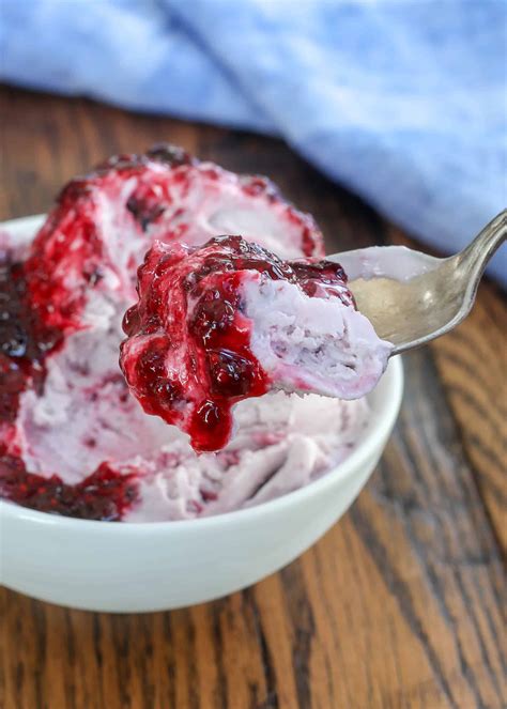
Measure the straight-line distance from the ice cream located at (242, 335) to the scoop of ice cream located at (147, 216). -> Looks like 7.5 centimeters.
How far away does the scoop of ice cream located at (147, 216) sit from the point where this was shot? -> I'd say 35.9 centimeters.
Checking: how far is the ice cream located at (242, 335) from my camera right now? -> The depth is 29.3 centimeters.
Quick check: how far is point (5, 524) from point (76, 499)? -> Close to 2.3 centimeters.
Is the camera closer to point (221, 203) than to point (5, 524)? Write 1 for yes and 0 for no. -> 0
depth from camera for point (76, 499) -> It's about 32.6 centimeters away.
